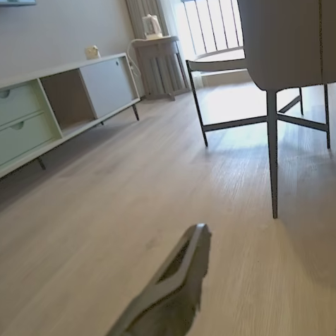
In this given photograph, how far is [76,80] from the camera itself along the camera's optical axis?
2.55 meters

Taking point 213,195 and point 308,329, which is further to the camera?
point 213,195

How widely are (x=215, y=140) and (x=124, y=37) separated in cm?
240.3

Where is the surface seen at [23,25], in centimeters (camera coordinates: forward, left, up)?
(279.3, 95.3, 97.7)

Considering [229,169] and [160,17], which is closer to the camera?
[229,169]

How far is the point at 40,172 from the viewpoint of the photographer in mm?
2393

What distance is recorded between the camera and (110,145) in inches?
103.85

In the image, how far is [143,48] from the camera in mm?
4031

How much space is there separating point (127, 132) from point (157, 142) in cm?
50.7

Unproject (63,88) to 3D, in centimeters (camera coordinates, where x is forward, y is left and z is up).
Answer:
(259.8, 65.0, 51.9)

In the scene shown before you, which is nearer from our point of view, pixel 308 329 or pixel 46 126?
pixel 308 329

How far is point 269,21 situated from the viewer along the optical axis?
2.853 ft

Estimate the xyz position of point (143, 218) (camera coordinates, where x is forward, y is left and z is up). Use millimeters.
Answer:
(1399, 85, -191)

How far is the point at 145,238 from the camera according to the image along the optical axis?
49.35 inches

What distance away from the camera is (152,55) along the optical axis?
4.04 meters

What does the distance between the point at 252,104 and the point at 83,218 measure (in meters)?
1.67

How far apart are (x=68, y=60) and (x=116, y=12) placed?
1.13 meters

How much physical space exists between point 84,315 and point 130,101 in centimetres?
234.6

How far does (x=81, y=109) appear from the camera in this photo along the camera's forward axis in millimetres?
2635

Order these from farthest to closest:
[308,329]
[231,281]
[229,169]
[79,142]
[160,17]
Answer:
[160,17] → [79,142] → [229,169] → [231,281] → [308,329]

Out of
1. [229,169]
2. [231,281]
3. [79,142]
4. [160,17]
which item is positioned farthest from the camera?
[160,17]

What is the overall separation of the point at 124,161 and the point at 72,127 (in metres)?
0.52

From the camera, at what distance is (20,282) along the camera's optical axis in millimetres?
1245
